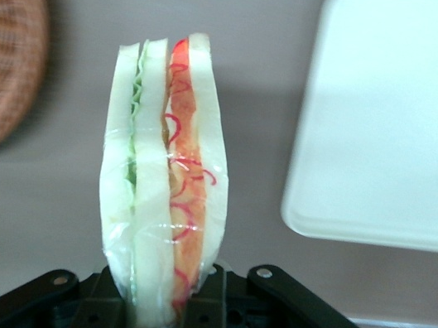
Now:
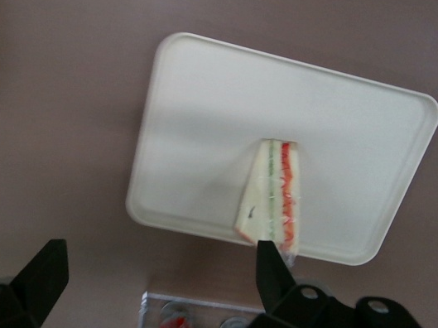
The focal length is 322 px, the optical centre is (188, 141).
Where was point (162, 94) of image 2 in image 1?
[330, 68]
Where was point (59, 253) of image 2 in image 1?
on the gripper
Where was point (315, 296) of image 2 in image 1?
on the gripper
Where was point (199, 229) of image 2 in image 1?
[373, 237]
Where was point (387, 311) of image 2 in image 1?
on the gripper
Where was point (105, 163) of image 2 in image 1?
[252, 167]
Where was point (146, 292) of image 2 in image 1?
hidden
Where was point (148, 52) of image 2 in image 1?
[311, 12]
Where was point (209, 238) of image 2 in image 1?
[387, 248]
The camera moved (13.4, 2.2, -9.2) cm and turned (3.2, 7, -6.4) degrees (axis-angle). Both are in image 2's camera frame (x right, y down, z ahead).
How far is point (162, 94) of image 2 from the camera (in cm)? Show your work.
Match in image 1: (330, 68)
Lens distortion: small
Without the rotation = (330, 68) rotated by (-3.2, -7, 6.4) degrees = (290, 103)
Shift in x = 290 − 162 = 128 px
Pixels from centre = 290 − 188 = 102 px
Depth = (focal length × move right − pixels from centre × move ahead) / shift = (322 × 13.4 − 102 × (-9.2)) / 128 = (4314.8 − (-938.4)) / 128 = 5253.2 / 128 = 41.0 cm
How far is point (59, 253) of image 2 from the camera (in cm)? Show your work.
Match in image 1: it moves with the camera, so can't triangulate
Depth by eye ≈ 14.0 cm
